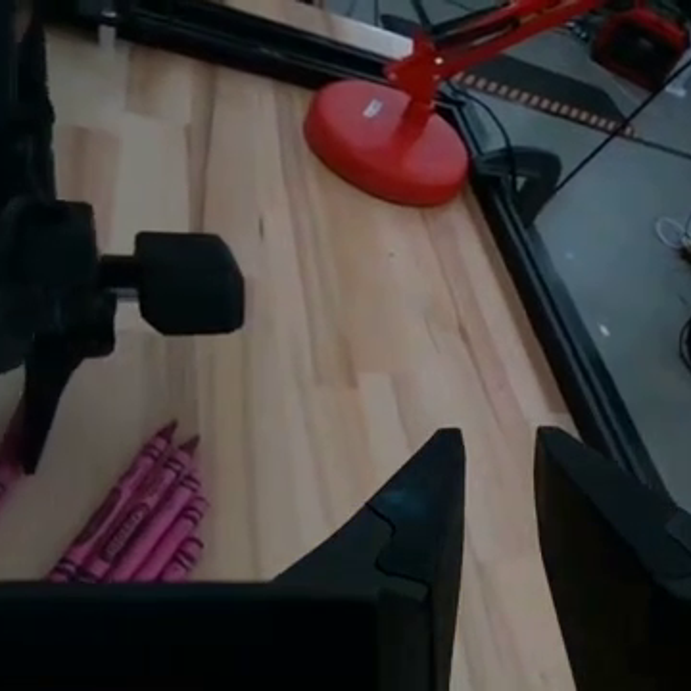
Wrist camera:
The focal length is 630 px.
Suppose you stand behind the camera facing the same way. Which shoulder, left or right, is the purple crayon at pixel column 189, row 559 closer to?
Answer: left
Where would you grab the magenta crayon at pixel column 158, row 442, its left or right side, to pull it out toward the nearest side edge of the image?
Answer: left
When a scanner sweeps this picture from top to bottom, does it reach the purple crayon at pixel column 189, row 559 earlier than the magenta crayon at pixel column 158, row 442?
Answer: no
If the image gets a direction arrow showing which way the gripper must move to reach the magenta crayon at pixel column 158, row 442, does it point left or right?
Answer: left
